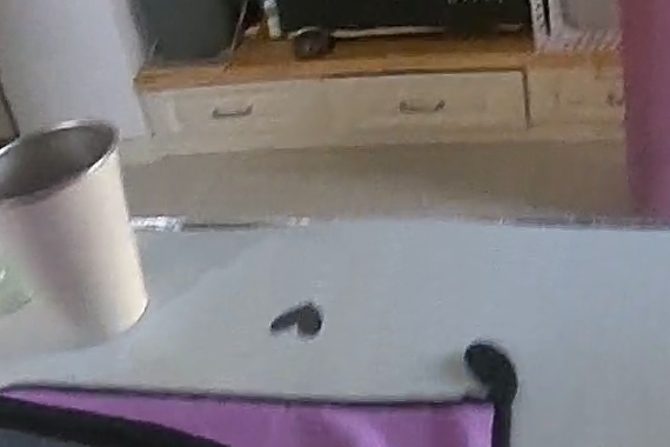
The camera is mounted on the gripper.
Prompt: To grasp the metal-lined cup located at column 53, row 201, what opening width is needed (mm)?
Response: 67 mm

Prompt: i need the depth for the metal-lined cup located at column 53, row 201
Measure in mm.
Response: 405 mm

